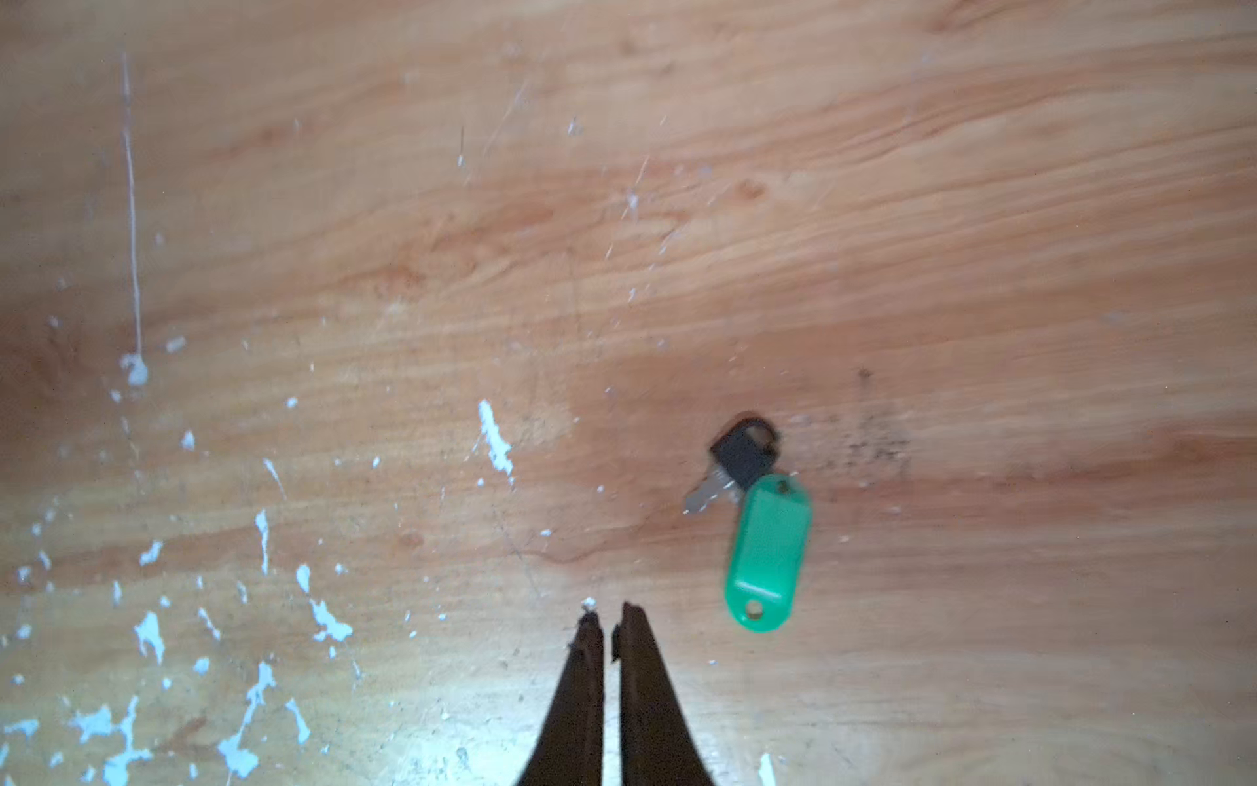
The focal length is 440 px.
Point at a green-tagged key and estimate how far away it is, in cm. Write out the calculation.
Position in the image: (774, 525)
Edge pixels: (734, 545), (802, 560)
Size in pixels = sqrt((802 - 734)**2 + (560 - 545)**2) = 70 px
True size ~ 2.1 cm
Depth = focal length * true size / size in pixels = 440 * 2.1 / 70 = 13.2 cm
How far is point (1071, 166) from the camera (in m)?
0.16
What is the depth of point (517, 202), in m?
0.19
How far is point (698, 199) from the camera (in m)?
0.18
